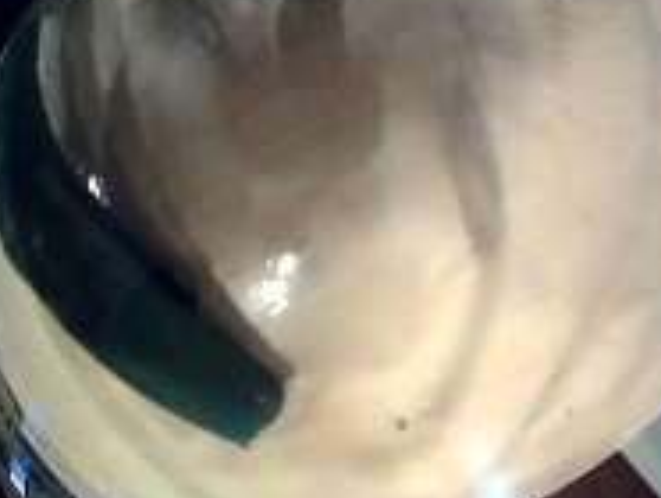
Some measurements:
Question: What distance separates the surface at (392, 300) from the camera?
Options: 139 mm | 83 mm
Answer: 83 mm

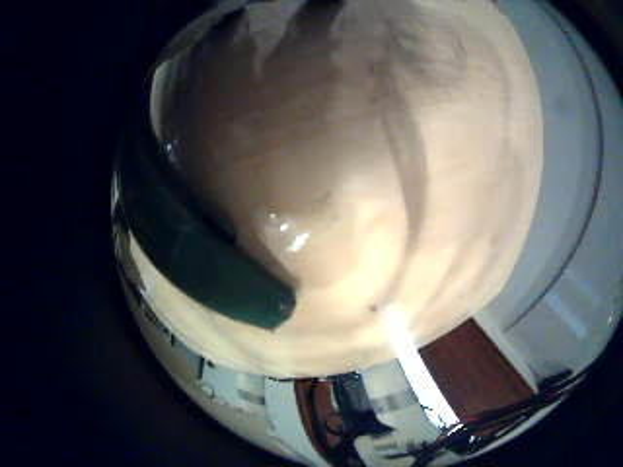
Question: What distance separates the surface at (372, 201) from the camera?
Options: 107 mm | 61 mm
Answer: 61 mm

